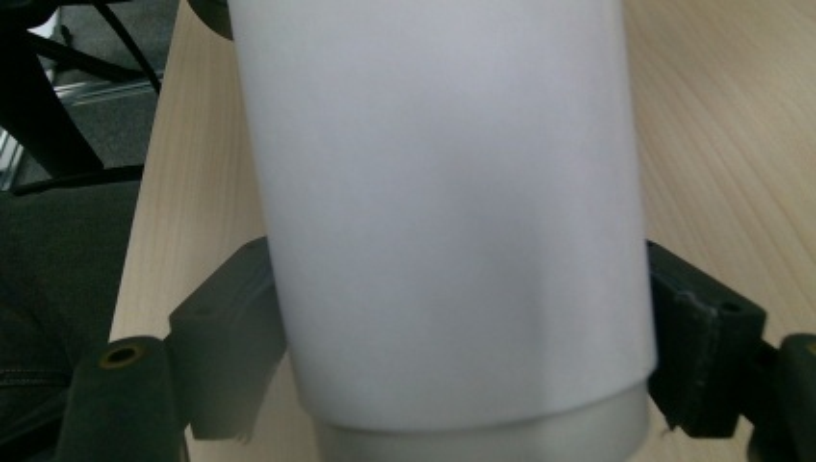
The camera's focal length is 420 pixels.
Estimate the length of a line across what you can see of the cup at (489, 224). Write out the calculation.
Physical size ≈ 6.5 cm
Endpoints: (270, 246), (642, 209)
Apparent size = √((642 - 270)² + (246 - 209)²) = 374 px
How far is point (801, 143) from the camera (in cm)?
25.3
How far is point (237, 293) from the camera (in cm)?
7.4
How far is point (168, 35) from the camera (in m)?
1.399
